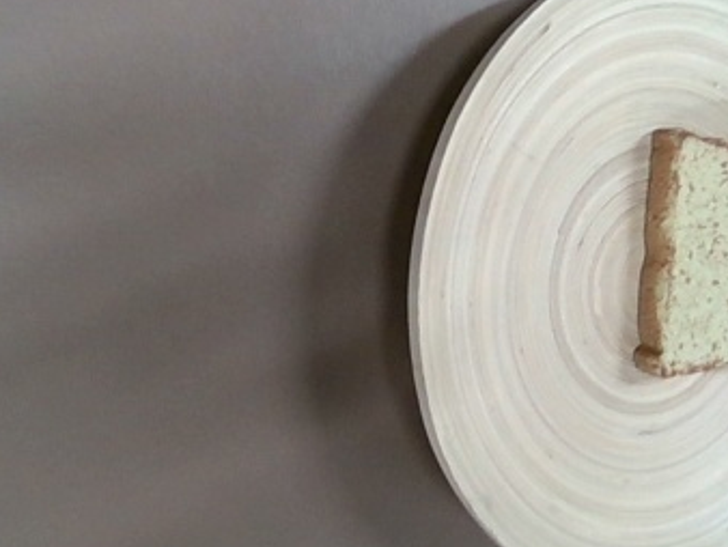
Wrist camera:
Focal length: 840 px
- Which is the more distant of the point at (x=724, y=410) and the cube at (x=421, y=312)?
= not in frame
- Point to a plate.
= (x=524, y=425)
